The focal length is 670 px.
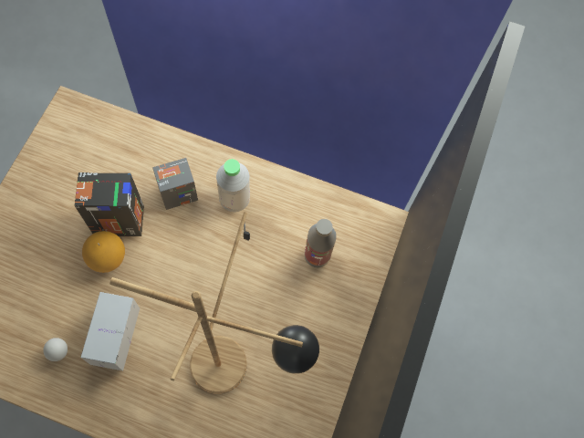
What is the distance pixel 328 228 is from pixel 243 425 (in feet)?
1.288

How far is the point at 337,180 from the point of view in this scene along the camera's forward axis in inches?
75.33

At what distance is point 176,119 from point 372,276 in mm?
879

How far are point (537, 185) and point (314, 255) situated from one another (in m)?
1.156

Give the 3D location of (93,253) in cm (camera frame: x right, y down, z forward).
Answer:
(-37.4, 6.4, 125.8)

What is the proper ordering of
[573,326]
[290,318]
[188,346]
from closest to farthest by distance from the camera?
1. [188,346]
2. [290,318]
3. [573,326]

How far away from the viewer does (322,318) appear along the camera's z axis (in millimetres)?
1304

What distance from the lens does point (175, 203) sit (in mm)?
1362

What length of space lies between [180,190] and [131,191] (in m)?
0.105

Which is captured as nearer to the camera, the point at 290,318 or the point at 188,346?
the point at 188,346

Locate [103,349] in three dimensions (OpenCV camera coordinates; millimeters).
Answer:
(-335, 231, 1188)

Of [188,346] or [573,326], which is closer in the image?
[188,346]

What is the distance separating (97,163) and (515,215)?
1.316 m

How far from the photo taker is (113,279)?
0.872 meters

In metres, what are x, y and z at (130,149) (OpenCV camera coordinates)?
(-0.345, -0.148, 1.423)

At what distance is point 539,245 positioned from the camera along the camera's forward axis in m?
2.072

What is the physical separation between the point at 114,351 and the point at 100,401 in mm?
112

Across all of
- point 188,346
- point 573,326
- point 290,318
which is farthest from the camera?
point 573,326

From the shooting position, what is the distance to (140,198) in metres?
1.338

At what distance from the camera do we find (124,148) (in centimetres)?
142.3

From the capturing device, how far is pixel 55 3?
91.80 inches

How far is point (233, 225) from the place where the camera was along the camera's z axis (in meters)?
1.368
